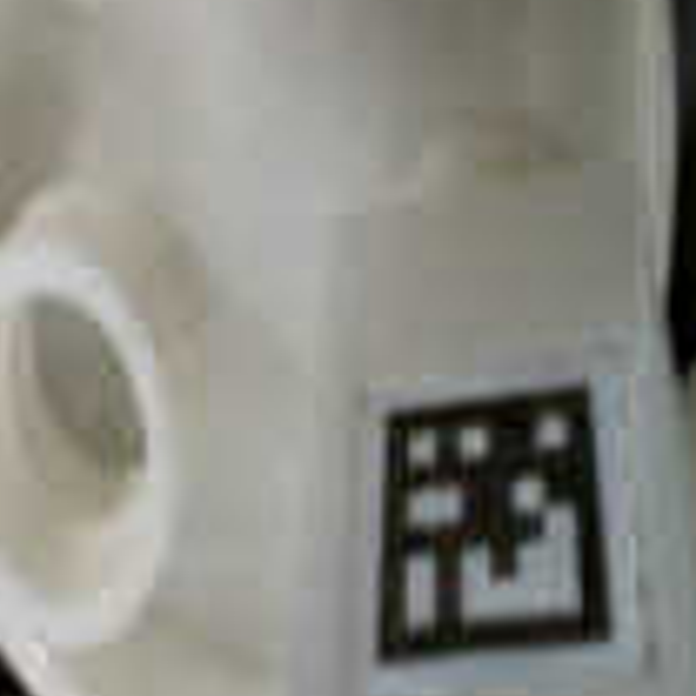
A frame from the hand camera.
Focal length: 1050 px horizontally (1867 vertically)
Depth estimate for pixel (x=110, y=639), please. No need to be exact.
It's about 16 centimeters away.
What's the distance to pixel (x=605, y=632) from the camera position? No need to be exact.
Maybe 9 centimeters.
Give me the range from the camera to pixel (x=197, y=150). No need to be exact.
15 centimeters from the camera.
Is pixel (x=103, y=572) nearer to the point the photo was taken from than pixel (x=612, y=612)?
nope
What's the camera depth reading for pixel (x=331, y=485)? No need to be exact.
I'd say 10 centimeters.
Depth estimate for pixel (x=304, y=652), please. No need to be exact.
It's about 9 centimeters away.
